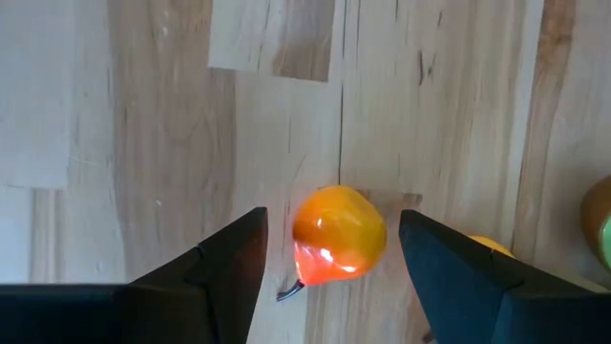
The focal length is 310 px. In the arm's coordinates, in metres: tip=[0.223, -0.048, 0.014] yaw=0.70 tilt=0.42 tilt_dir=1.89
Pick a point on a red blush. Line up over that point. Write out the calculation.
Red blush: at (338, 235)
Spot straight below the gripper: (336, 228)
Error right in the picture ~ -0.004 m
Error up in the picture ~ 0.000 m
Picture right, in the arm's axes = (cos(yaw), sin(yaw)) = (cos(0.70), sin(0.70)) = (0.765, 0.644)
Picture up, in the arm's axes = (-sin(yaw), cos(yaw)) = (-0.644, 0.765)
Move = error right * picture right + error up * picture up = -0.004 * (0.765, 0.644) + 0.000 * (-0.644, 0.765) = (-0.003, -0.003) m
New position = tip + move = (0.223, -0.048) + (-0.003, -0.003) = (0.220, -0.051) m
Distance to move = sqrt((-0.003)**2 + (-0.003)**2) = 0.004 m
Lined up already (within 0.02 m)? 0.004 < 0.02, so yes
